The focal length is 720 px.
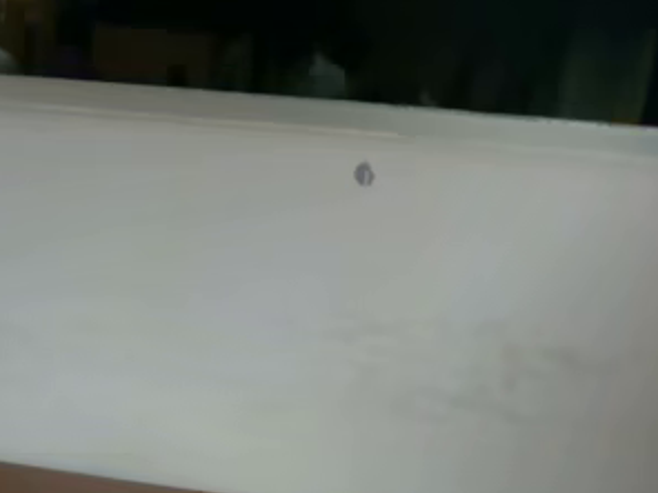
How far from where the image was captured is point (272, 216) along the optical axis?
661mm

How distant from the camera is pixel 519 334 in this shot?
0.670 m

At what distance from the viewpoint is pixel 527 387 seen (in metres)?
0.679

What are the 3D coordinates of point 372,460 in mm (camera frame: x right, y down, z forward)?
(42, 210, 703)

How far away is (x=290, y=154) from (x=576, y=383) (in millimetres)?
335

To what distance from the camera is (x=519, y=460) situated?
2.278ft

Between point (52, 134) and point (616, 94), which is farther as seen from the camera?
point (52, 134)

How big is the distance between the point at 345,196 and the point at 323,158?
39 millimetres

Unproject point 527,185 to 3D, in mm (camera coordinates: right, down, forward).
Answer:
(170, -52, 643)

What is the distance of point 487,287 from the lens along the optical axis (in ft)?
2.176

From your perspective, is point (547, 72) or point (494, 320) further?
point (494, 320)

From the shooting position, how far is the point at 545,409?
68.2 centimetres

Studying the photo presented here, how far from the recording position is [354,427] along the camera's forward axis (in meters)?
0.697

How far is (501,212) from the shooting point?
65.0 cm

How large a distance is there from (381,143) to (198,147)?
0.536ft

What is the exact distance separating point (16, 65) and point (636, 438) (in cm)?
66.5

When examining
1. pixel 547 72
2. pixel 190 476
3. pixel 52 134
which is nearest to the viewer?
pixel 547 72

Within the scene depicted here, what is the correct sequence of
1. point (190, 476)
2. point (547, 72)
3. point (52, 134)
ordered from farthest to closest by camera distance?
point (190, 476), point (52, 134), point (547, 72)

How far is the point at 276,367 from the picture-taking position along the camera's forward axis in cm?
69.0

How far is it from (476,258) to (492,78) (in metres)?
0.155

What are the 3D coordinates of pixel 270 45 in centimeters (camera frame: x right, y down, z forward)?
(-5.1, -17.1, 62.4)

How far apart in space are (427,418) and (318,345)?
0.413ft

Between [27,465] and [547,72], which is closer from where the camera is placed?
[547,72]
